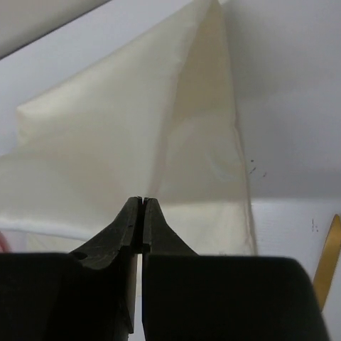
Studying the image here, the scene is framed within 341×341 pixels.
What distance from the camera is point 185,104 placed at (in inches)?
14.24

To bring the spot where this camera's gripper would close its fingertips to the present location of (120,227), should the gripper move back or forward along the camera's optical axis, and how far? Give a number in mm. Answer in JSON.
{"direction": "back", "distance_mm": 50}

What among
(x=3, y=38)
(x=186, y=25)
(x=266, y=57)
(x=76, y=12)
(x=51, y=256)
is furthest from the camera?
(x=3, y=38)

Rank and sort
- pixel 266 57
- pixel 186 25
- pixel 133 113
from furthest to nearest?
pixel 133 113, pixel 186 25, pixel 266 57

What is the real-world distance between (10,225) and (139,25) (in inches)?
13.28

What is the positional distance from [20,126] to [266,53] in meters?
0.485

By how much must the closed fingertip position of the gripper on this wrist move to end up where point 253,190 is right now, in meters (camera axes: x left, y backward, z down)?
(-0.111, -0.185, 0.006)

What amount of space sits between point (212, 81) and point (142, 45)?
124mm

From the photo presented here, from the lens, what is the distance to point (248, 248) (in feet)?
1.091

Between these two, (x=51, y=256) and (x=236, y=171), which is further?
(x=236, y=171)

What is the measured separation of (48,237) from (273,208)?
16.10 inches

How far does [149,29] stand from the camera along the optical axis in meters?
0.402

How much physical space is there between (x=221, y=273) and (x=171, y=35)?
1.266ft

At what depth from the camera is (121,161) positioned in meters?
0.403

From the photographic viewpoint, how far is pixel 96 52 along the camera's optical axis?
1.518 feet

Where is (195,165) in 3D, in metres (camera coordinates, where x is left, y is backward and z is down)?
(-0.032, -0.357, -0.007)

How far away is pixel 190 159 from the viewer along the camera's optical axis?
0.360m

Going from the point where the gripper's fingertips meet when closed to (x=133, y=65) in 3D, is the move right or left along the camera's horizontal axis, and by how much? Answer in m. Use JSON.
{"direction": "left", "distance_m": 0.040}

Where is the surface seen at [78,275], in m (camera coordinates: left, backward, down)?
(0.014, -0.041, 0.016)

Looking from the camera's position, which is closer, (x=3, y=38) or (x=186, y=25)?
(x=186, y=25)

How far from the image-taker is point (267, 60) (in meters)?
0.326

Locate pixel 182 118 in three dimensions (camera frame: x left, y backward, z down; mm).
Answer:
(-16, -363, -67)

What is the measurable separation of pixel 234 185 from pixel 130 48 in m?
0.252

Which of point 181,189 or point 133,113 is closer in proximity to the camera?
point 181,189

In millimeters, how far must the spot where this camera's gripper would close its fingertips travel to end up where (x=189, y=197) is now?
217

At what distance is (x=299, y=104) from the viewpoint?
31.0 cm

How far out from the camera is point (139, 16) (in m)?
0.418
